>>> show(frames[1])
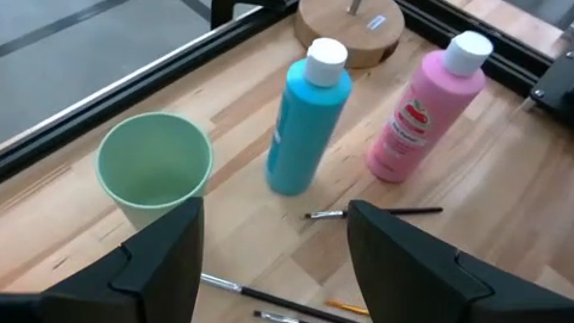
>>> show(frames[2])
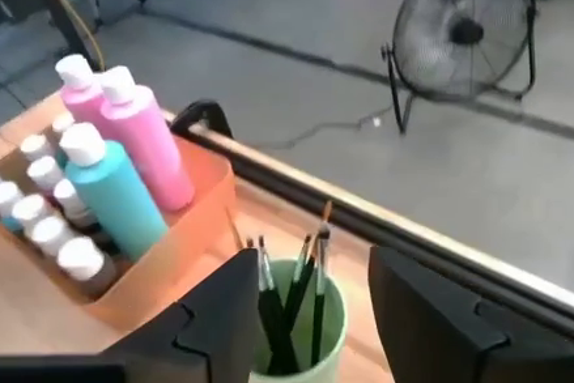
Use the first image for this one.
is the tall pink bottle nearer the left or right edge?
Right
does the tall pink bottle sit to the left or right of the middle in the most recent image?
Left
